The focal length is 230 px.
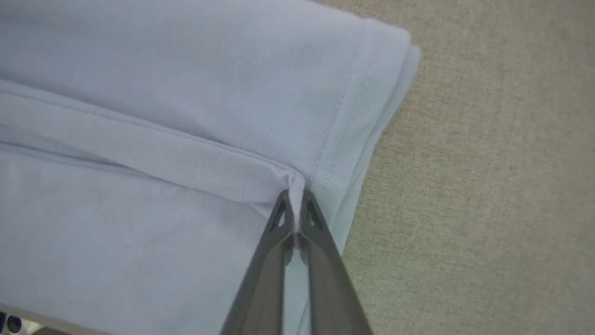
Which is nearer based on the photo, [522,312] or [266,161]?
[266,161]

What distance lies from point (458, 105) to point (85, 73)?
0.581 feet

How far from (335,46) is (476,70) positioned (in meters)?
0.078

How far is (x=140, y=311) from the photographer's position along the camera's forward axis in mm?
105

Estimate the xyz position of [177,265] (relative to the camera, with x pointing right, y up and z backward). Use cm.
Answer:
(-5.5, -4.6, -10.5)

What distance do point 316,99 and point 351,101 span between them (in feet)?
0.049

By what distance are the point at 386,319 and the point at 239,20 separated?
16.1 cm

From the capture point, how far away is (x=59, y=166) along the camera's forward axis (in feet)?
0.333

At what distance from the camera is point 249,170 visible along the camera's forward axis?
101 mm

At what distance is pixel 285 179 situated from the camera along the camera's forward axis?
0.100 metres

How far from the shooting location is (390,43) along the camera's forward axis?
9.7 cm

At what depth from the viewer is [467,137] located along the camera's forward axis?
11.4cm

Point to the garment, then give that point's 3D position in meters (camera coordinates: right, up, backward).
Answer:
[162,93], at (-0.059, 0.032, -0.101)

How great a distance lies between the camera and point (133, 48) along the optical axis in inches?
3.90

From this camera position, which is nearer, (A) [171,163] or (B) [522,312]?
(A) [171,163]

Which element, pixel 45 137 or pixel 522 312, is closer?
pixel 45 137

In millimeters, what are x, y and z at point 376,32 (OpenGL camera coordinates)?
(35, 57, -97)

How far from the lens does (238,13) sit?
0.097 meters
